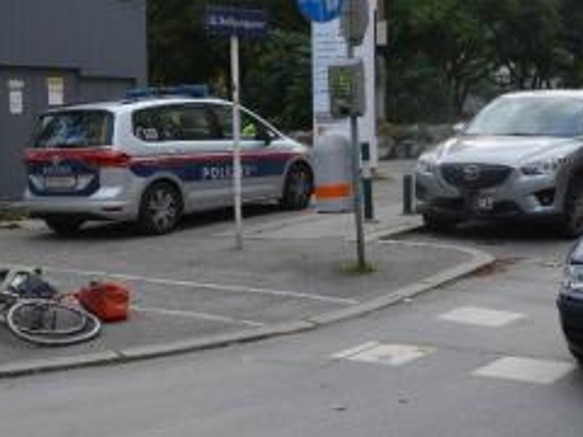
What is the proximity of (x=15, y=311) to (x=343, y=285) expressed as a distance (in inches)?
134

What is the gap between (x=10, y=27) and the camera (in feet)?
65.3

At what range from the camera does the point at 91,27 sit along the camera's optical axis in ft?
69.4

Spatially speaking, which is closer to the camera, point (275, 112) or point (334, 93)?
point (334, 93)

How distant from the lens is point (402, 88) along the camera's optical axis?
4103 centimetres

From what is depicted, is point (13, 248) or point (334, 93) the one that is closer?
point (334, 93)

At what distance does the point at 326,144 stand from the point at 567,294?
302 inches

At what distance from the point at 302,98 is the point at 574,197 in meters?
19.5

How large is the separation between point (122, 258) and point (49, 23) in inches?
290

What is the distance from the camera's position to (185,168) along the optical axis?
16.7 meters

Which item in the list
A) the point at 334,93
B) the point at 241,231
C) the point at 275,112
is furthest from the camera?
the point at 275,112

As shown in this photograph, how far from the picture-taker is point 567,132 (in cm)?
1569

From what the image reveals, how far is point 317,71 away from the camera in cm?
2189

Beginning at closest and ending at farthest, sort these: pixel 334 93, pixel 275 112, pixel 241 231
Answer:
1. pixel 334 93
2. pixel 241 231
3. pixel 275 112

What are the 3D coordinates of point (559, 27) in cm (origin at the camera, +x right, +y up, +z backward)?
(1144, 810, -5539)

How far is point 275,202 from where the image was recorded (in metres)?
18.5

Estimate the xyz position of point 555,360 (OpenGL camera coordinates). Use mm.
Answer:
(1777, -958, -8655)

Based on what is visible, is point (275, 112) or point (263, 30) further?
point (275, 112)

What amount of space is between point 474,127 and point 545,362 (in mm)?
7872

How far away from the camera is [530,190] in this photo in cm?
1454

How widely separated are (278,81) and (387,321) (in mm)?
24806

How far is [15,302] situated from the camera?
9.96 metres

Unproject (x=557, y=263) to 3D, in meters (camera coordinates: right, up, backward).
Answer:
(2.76, -0.47, -13.34)
